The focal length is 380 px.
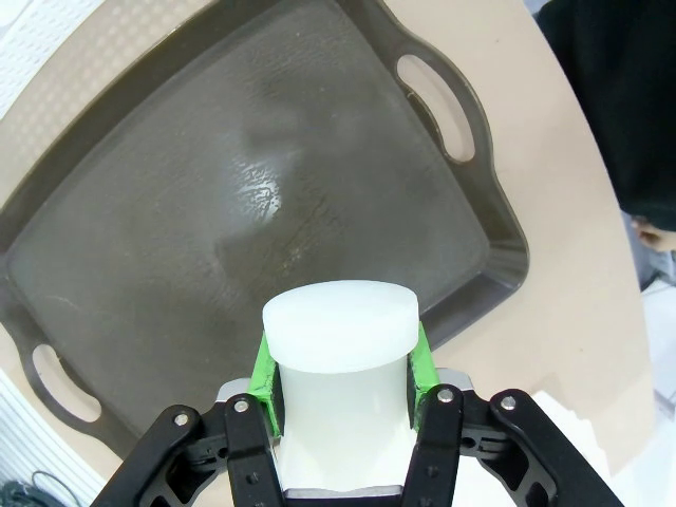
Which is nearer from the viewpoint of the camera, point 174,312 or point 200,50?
point 200,50

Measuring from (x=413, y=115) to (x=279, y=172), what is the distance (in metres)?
0.101

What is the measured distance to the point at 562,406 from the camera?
33.9cm

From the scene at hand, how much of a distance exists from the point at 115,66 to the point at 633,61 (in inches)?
16.26

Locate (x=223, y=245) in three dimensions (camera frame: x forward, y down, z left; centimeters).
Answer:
(26.0, -1.3, 8.1)

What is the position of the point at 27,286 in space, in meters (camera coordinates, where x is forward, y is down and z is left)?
(0.253, 0.020, 0.270)

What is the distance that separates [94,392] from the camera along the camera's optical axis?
286 millimetres

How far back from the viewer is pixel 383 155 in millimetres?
255

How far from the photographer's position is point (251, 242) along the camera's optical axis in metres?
0.261

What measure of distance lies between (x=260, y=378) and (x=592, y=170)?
0.313 meters

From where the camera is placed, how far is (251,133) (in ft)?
0.792

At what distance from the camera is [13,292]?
251 mm

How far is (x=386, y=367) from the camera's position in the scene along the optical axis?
11.7 cm

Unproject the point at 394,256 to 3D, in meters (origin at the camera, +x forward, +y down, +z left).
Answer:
(0.275, -0.005, -0.040)

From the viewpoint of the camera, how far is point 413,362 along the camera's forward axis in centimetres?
12.1

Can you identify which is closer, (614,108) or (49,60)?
(49,60)

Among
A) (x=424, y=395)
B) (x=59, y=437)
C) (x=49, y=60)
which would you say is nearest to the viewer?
(x=424, y=395)

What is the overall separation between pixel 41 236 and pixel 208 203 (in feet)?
0.502

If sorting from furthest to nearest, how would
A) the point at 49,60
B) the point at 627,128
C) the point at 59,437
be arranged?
the point at 59,437 → the point at 627,128 → the point at 49,60

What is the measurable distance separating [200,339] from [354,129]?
19.2 centimetres

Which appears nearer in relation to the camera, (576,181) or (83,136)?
(83,136)

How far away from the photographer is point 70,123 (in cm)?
22.5

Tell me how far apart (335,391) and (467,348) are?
22.3 centimetres
